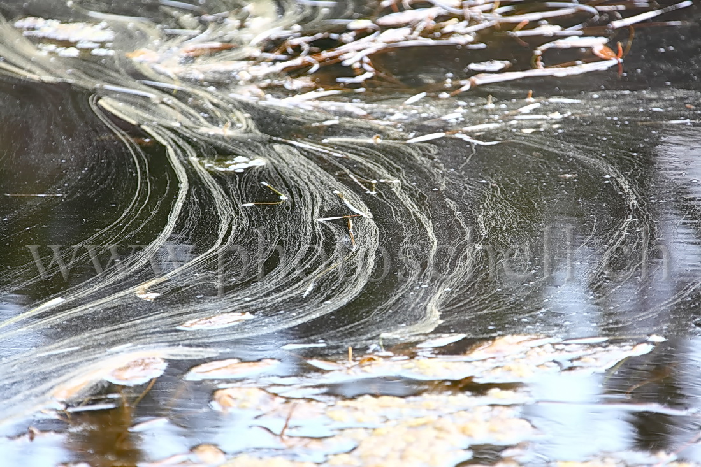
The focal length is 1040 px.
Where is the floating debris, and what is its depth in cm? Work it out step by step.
Location: (229, 369)
Opposite edges: (185, 375), (279, 363)
Apparent size = √((279 - 185)² + (375 - 363)²) = 95 px
Real size ≈ 9.0 cm
Distance from the camera = focal length · real size / apparent size = 1040 · 9.0 / 95 = 98.5 cm
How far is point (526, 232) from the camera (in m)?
1.204
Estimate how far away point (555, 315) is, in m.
1.050
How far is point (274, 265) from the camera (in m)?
1.152
